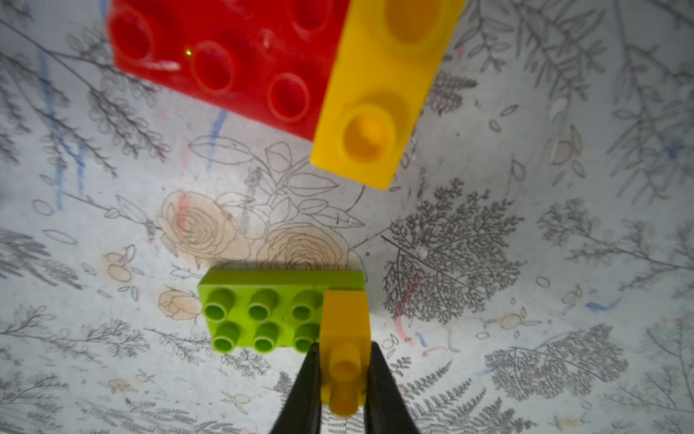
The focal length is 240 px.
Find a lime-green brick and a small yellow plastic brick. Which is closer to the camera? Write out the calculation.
Lime-green brick: pixel (261, 306), depth ≈ 9.0 cm
Small yellow plastic brick: pixel (394, 68), depth ≈ 3.7 cm
Depths: 3.7 < 9.0
Answer: small yellow plastic brick
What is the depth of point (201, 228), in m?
0.092
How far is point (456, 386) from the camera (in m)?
0.132
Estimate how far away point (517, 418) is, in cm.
14.4
